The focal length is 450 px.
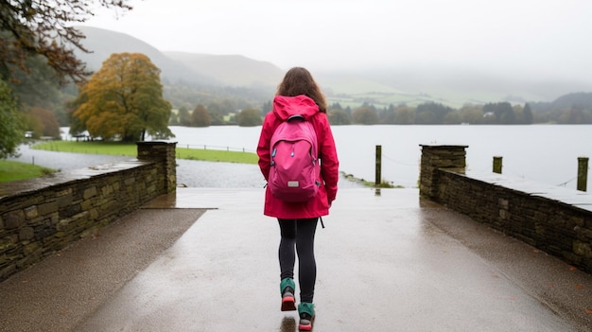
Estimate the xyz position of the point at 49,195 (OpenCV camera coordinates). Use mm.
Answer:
(-2661, 317, 4898)

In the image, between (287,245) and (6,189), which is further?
(6,189)

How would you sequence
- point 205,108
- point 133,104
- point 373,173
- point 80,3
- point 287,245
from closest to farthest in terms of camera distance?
1. point 287,245
2. point 80,3
3. point 373,173
4. point 133,104
5. point 205,108

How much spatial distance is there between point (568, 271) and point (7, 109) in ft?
70.3

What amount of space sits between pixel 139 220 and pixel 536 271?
5243 millimetres

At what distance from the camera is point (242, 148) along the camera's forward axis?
4778cm

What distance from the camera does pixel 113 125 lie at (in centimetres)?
4234

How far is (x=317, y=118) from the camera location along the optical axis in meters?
3.01

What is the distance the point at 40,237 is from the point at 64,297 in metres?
1.34

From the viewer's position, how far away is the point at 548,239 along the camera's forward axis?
16.1 feet

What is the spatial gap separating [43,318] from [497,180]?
578 cm

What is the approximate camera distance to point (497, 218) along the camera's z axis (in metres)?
6.05

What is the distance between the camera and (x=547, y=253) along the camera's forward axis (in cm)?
491

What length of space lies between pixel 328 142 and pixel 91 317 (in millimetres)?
2109

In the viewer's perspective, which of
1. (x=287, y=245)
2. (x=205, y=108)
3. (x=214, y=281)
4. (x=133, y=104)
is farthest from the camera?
(x=205, y=108)

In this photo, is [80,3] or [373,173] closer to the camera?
[80,3]

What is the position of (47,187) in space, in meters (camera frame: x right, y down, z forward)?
(-2.63, 0.23, 4.81)

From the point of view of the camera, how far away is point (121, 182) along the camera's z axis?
23.3 ft

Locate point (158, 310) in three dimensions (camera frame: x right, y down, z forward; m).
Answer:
(-1.02, 1.07, 3.37)

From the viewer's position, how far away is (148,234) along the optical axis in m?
5.93

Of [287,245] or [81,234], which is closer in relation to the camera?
[287,245]

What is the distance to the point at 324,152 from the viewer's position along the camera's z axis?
3.04 m

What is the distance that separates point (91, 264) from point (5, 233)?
2.79ft
